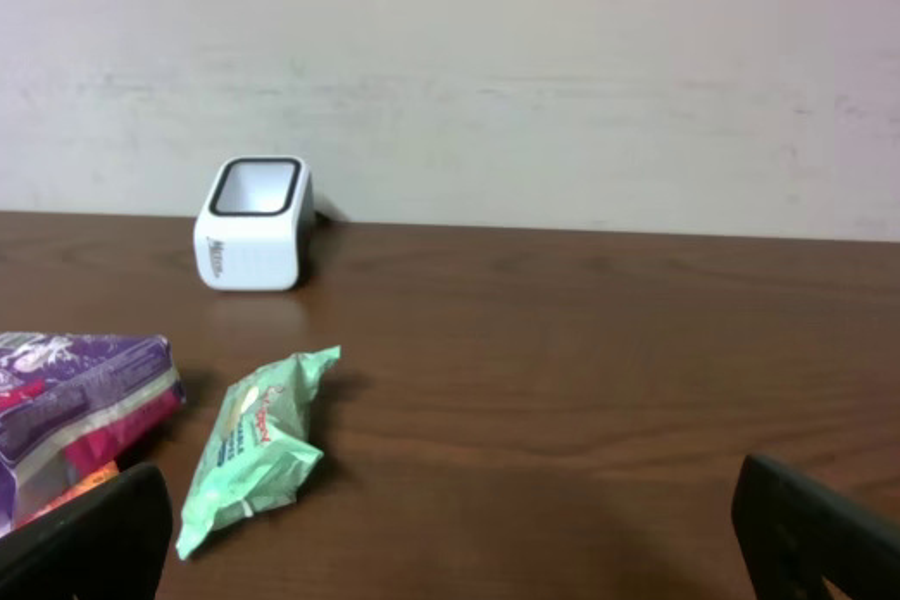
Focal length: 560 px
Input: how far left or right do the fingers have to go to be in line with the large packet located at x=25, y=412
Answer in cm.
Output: left 19.0
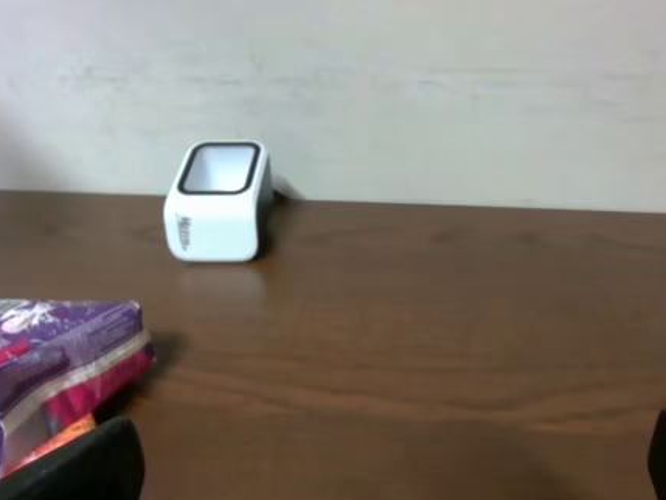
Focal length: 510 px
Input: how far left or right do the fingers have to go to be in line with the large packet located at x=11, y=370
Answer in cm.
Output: left 19.0
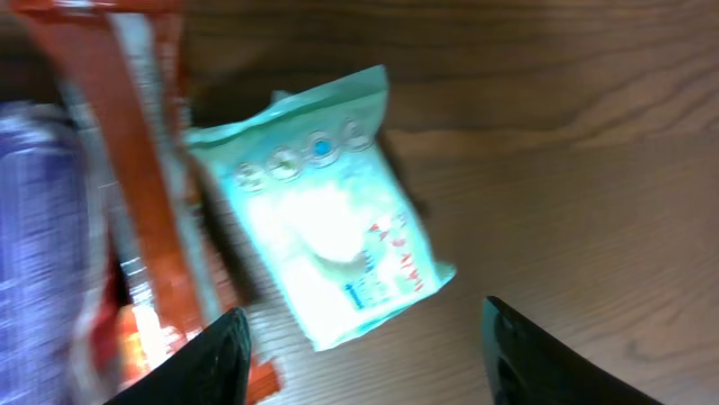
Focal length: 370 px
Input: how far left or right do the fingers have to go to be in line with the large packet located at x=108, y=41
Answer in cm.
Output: left 8.4
